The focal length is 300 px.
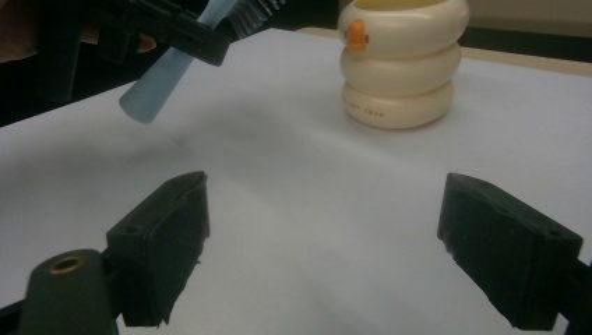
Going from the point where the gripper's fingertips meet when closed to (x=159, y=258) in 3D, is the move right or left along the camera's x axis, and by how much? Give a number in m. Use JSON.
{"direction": "left", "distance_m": 0.039}

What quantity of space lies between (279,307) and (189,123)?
9.52 inches

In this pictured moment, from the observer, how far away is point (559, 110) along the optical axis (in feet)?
0.889

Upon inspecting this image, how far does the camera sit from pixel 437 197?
0.694 feet

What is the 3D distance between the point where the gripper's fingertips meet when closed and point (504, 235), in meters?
0.059

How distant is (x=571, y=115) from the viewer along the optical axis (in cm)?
26.4

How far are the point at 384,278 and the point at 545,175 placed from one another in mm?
146

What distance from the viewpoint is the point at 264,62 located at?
1.505ft

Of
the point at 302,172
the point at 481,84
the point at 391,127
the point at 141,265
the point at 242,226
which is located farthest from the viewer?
the point at 481,84

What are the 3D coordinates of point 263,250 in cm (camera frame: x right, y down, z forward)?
(-2.1, 5.4, 19.6)

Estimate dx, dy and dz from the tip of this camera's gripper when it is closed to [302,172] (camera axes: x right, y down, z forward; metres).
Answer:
(-0.003, -0.002, 0.138)

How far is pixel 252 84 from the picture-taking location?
1.317 ft

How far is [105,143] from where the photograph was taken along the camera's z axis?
1.084ft

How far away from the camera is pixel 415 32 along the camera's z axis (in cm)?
22.2

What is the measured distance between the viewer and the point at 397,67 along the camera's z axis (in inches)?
9.49

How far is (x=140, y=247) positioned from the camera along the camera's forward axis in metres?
0.062

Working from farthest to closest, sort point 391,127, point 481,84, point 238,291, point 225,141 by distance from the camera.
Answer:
point 481,84 > point 225,141 > point 391,127 > point 238,291

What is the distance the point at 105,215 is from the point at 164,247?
21.2 centimetres

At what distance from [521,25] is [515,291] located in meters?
1.690

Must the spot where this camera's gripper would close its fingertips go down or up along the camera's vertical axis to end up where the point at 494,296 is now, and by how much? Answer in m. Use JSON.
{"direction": "down", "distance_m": 0.026}

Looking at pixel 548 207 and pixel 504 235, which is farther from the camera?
pixel 548 207

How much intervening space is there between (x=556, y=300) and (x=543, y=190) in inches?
6.96

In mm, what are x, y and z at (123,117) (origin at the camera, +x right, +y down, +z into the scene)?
(-212, -61, 373)

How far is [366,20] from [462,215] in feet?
0.625

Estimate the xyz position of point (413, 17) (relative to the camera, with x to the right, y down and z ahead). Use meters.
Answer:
(0.086, -0.109, 0.219)

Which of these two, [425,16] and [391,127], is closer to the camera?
[425,16]
